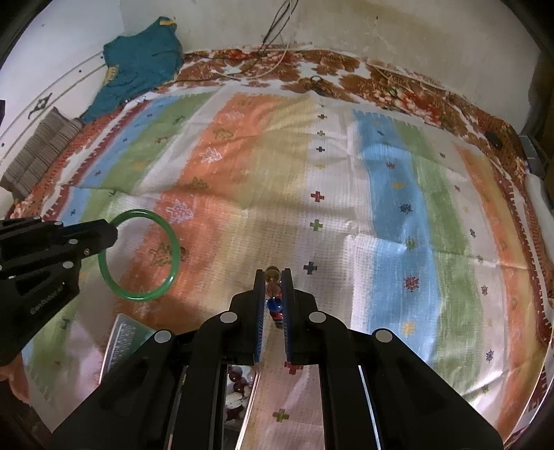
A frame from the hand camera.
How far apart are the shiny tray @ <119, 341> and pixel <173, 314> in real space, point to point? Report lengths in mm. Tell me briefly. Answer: I get 80 mm.
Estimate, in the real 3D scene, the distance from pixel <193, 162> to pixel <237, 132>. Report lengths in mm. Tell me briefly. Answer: Around 111 mm.
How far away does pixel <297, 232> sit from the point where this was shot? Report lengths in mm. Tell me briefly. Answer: About 270 mm from the camera.
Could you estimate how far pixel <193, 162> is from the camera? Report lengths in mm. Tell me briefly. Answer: Its depth is about 344 mm.
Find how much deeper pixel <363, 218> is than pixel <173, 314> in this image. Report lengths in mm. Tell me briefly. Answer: by 67 mm
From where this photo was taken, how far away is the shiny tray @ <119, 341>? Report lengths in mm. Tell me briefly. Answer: About 142 mm from the camera.
